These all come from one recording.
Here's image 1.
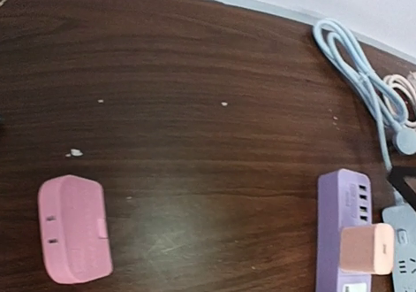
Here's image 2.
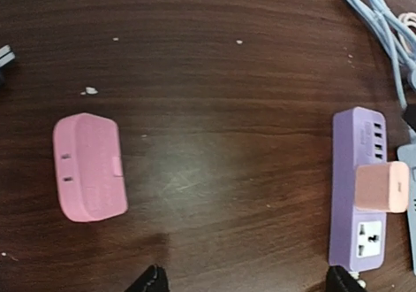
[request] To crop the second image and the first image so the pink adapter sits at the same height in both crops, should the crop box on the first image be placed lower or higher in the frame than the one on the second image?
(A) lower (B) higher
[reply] A
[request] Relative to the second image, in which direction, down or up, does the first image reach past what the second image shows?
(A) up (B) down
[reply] A
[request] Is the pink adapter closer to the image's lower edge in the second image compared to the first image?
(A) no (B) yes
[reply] A
